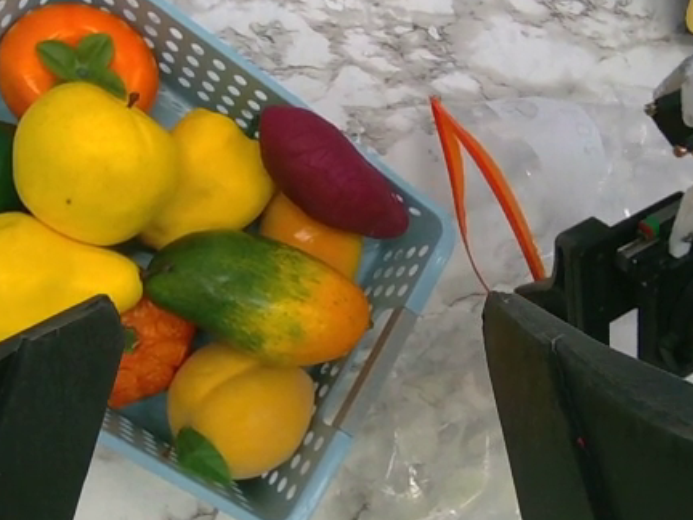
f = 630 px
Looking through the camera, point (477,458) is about 47.5 cm away.
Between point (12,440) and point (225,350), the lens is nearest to point (12,440).
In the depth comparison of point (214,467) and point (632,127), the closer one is point (214,467).
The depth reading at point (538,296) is 32.7 cm.
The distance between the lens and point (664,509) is 7.4 cm.
